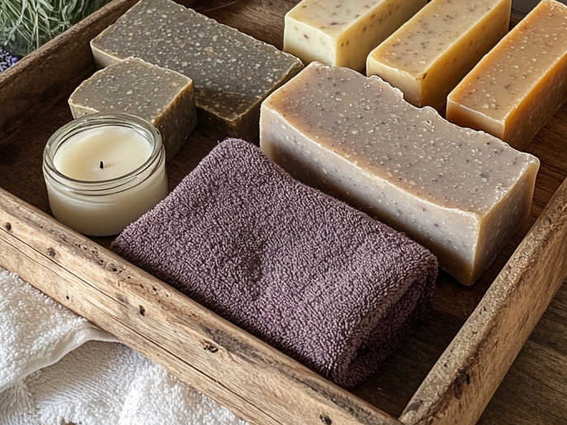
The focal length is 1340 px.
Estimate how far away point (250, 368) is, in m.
0.660
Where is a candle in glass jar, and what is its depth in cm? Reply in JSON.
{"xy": [105, 172], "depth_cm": 77.4}
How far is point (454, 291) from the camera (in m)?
0.747
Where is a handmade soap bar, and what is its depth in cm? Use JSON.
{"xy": [401, 163], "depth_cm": 74.2}
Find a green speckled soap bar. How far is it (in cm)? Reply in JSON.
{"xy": [200, 60], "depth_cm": 85.5}
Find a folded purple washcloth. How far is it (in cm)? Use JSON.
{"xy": [285, 263], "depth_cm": 70.7}
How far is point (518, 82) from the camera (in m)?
0.802
